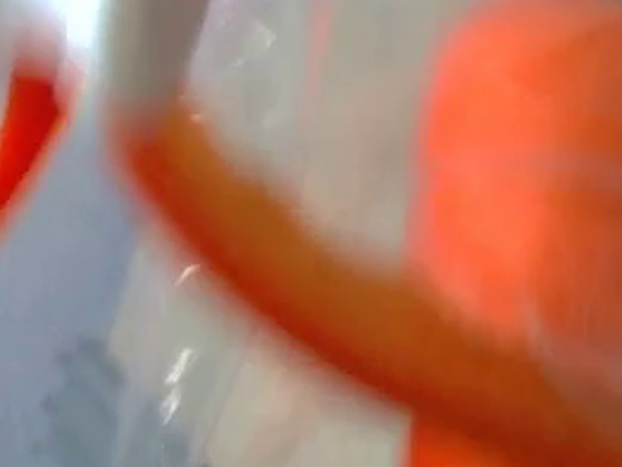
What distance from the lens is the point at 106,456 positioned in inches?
21.97

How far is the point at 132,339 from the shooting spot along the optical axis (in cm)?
56.1

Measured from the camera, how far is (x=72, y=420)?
594 mm

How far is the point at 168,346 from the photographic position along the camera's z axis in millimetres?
526
